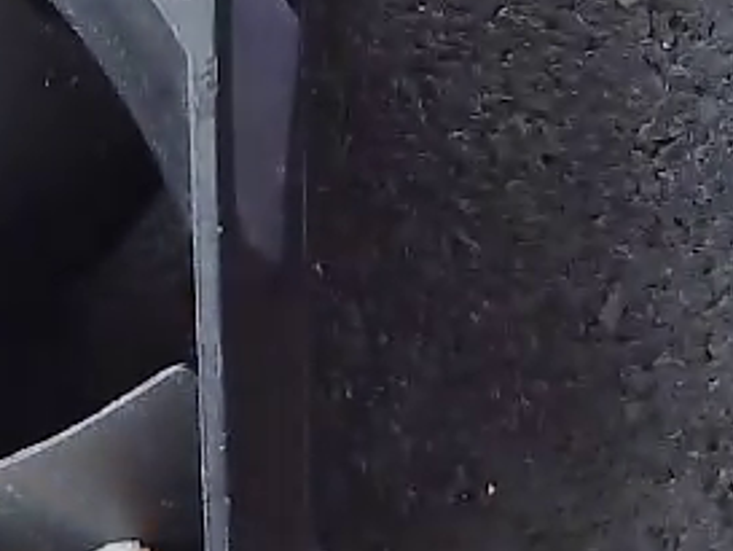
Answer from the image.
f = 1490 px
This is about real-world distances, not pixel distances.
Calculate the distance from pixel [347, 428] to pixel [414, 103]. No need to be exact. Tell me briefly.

It comes to 1 inch.

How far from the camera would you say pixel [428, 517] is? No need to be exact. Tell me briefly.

5 inches.

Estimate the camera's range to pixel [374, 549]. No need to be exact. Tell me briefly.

Pixel [374, 549] sits about 5 inches away.

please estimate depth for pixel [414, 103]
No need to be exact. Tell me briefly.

The camera is 5 inches from pixel [414, 103].

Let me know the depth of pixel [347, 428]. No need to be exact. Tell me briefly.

Pixel [347, 428] sits about 5 inches away.

